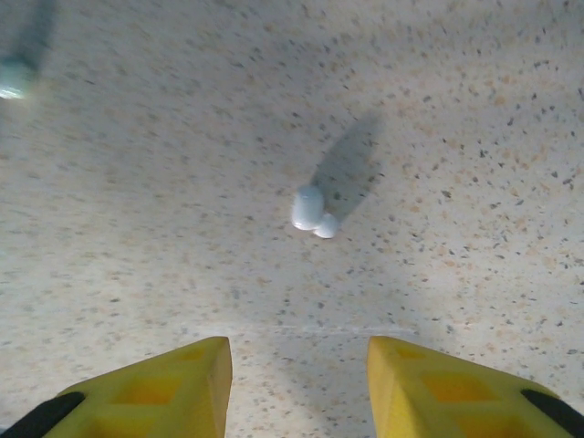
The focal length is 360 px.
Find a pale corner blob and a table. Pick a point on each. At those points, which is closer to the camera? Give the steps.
Pale corner blob: pixel (14, 78), depth ≈ 19.4 cm
Table: pixel (457, 137), depth ≈ 15.8 cm
Comparison: 15.8 < 19.4
Answer: table
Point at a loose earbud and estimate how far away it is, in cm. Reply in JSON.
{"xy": [310, 211], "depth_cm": 17.2}
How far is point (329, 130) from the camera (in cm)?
17.0
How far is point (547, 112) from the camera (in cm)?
14.9
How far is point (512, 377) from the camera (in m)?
0.068
